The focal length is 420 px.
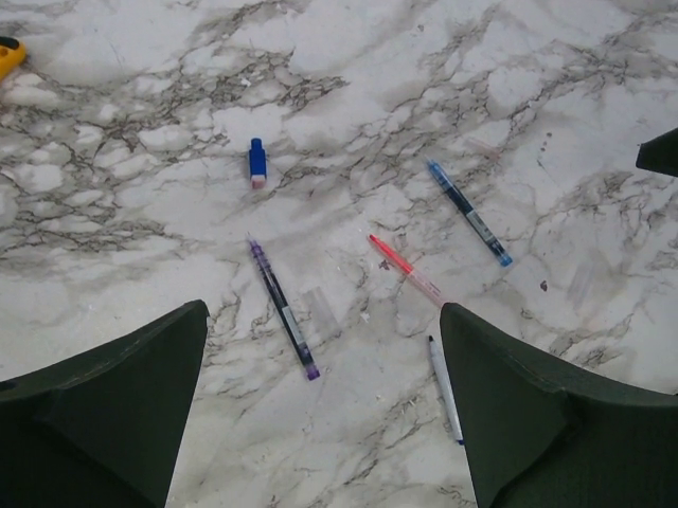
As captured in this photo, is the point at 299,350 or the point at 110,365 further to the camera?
the point at 299,350

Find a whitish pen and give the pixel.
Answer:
(445, 386)

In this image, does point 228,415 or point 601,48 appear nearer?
point 228,415

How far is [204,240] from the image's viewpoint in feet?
1.051

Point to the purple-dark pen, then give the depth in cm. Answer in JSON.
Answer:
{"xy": [284, 309], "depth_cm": 31.6}

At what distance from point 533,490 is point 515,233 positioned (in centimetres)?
33.5

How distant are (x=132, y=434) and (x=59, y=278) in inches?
9.91

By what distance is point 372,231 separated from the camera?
0.352m

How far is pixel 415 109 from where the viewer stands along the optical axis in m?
0.386

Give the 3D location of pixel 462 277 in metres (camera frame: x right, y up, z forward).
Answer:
(0.104, -0.016, 0.361)

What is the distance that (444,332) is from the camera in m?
0.145

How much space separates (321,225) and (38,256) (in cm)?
20.7

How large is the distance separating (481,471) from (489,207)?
31.0 cm

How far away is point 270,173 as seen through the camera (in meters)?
0.343

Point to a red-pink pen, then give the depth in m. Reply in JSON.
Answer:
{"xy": [408, 270], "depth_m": 0.345}

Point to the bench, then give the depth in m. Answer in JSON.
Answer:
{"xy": [509, 64], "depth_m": 0.422}

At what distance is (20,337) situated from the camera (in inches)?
11.04

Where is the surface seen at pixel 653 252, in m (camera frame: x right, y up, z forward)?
(0.312, 0.007, 0.412)

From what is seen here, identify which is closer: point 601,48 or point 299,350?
point 299,350

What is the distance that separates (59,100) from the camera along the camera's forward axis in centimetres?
31.9

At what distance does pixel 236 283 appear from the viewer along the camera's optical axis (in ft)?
1.046

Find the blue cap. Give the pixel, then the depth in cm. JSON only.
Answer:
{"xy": [256, 162], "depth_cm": 33.1}
